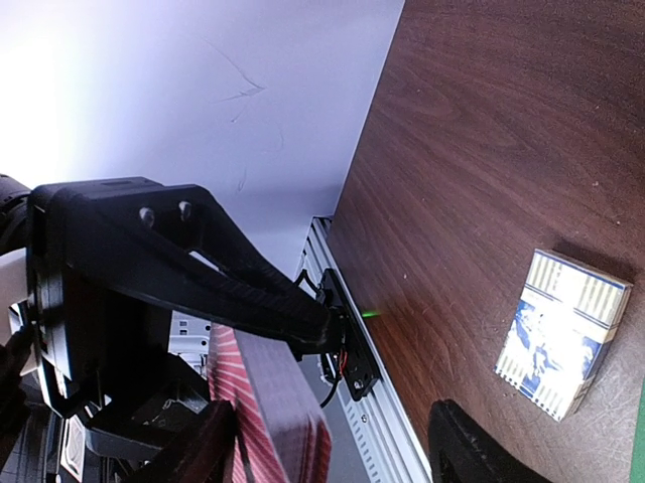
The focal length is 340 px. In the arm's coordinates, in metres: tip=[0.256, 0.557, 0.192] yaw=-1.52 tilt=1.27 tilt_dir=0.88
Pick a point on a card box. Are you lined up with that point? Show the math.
Card box: pixel (563, 333)
Where the gripper would land if it went straight down: (581, 361)
Offset right in the image ≈ -0.010 m
Offset up in the image ≈ 0.017 m
Image right, in the arm's axes = (cos(yaw), sin(yaw)) = (cos(-1.52), sin(-1.52)) = (0.051, -0.999)
Image up, in the arm's axes = (-sin(yaw), cos(yaw)) = (0.999, 0.051)
Move = offset right × image right + offset up × image up = -0.010 × (0.051, -0.999) + 0.017 × (0.999, 0.051) = (0.016, 0.011) m
Goal = tip + move = (0.256, 0.557) + (0.016, 0.011) = (0.272, 0.568) m
Length of the move = √(0.016² + 0.011²) = 0.019 m
Lined up (within 0.02 m)? 0.019 < 0.02, so yes
